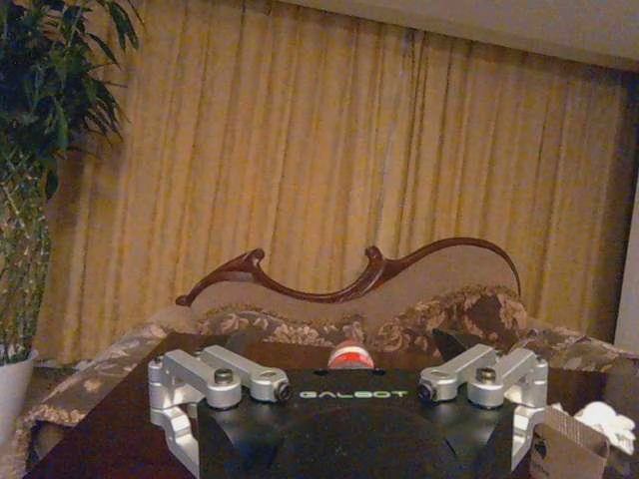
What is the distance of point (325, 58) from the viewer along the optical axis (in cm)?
237.5

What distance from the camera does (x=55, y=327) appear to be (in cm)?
224.0

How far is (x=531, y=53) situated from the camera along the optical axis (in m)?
2.571

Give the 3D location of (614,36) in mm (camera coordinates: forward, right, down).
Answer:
(2150, 1624, -1150)

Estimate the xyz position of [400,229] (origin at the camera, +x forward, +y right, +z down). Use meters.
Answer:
(2.472, 0.507, -0.099)

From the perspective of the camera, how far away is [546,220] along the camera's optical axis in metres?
2.620

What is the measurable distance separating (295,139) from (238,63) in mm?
550

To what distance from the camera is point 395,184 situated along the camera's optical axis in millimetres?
2458

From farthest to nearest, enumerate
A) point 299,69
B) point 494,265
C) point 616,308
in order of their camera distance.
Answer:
point 616,308
point 299,69
point 494,265

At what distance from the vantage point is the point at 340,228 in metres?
2.441

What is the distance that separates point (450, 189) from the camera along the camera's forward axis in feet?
8.294

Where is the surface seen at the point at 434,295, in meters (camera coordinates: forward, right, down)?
(1.806, 0.528, 0.235)

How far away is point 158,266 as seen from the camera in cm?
232.6

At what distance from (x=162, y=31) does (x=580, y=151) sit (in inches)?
108.82

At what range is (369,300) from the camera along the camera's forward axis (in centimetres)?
190.6

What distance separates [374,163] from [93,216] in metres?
1.680

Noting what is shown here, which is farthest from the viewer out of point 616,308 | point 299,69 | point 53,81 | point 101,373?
point 616,308

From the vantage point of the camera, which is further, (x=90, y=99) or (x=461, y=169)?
(x=461, y=169)

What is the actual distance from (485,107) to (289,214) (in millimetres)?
1458

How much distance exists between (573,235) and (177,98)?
2697 mm

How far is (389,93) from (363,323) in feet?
4.878

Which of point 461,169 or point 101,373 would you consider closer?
point 101,373

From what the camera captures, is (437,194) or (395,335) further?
(437,194)
